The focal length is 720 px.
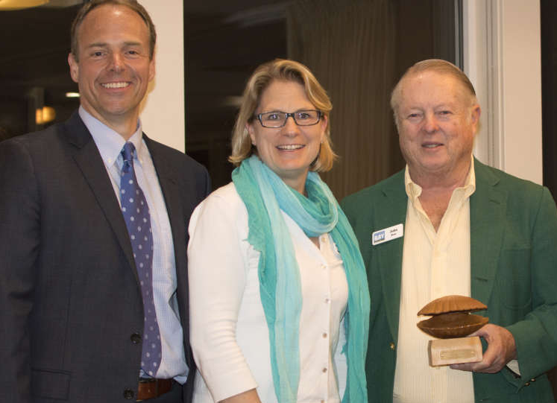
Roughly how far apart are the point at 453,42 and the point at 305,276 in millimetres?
2616

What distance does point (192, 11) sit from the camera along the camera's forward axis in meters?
3.22

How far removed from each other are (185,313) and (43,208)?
21.2 inches

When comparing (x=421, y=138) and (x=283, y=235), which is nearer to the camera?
(x=283, y=235)

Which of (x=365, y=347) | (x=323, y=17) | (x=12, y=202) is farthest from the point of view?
(x=323, y=17)

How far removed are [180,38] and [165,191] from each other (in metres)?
1.02

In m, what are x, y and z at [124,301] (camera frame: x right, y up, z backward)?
(-0.43, -0.28, -2.02)

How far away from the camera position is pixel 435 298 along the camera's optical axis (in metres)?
2.45

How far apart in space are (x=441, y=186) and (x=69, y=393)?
4.78ft

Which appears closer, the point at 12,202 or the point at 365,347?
the point at 12,202

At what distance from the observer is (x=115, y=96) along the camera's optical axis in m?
2.17

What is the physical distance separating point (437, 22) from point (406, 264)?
2201 mm

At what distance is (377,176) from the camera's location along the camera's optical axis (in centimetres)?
405

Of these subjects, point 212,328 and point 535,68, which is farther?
point 535,68

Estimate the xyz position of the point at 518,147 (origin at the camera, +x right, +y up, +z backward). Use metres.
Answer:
(1.41, 0.32, -4.25)

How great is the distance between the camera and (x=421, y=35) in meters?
4.20

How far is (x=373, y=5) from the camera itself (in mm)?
4022

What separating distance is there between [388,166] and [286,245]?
6.76ft

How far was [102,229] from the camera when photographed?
6.64 feet

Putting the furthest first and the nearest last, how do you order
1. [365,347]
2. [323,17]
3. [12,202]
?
[323,17], [365,347], [12,202]

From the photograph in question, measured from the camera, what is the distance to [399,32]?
4106mm

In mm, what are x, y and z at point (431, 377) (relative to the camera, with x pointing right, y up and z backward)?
(511, -589, -2416)

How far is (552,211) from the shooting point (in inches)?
99.0
